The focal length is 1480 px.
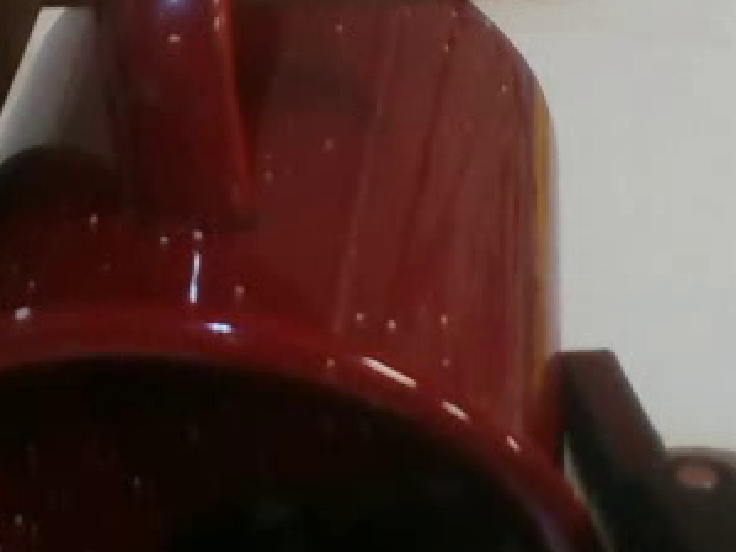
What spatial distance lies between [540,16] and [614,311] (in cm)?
10.7

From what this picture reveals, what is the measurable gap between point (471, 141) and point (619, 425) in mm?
37

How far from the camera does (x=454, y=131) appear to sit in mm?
171

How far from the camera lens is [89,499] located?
196mm

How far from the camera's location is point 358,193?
0.508 feet

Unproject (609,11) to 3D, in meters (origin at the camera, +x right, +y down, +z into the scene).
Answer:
(0.074, -0.082, 0.460)

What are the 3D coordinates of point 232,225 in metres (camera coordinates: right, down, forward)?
(-0.013, -0.005, 0.145)

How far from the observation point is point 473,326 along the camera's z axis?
151mm

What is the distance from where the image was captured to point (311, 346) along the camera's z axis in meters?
0.137

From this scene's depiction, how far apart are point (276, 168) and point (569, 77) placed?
0.953ft

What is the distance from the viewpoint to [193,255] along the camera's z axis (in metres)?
0.142

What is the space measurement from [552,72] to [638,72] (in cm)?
3.2

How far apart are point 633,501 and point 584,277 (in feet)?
0.792

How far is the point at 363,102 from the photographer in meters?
0.166

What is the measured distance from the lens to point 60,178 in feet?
0.510

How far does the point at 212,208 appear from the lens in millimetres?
144

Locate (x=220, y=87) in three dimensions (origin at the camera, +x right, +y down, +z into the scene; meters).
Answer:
(-0.014, -0.018, 0.139)

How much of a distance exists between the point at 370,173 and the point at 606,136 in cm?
27.5
